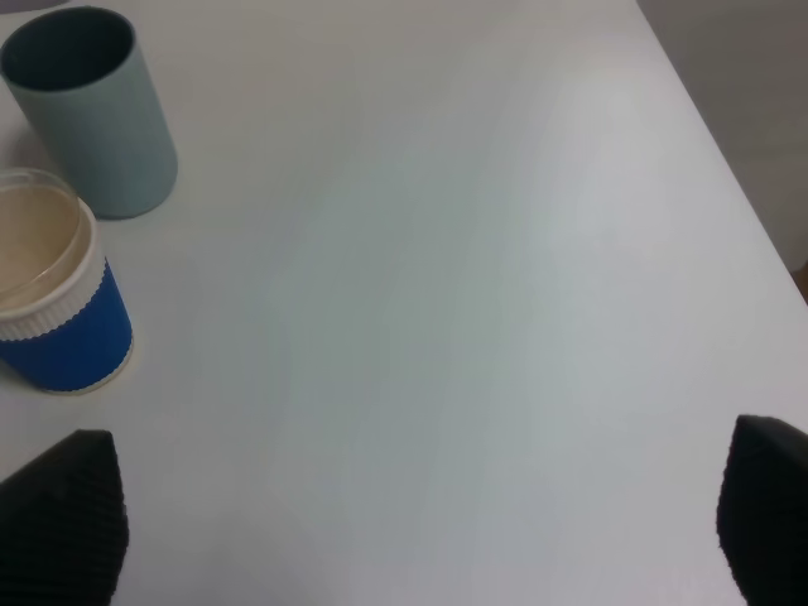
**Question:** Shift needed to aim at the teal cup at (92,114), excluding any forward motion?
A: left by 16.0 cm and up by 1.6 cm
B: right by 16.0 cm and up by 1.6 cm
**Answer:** A

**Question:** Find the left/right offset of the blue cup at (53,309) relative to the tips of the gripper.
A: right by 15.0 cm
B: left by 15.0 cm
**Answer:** B

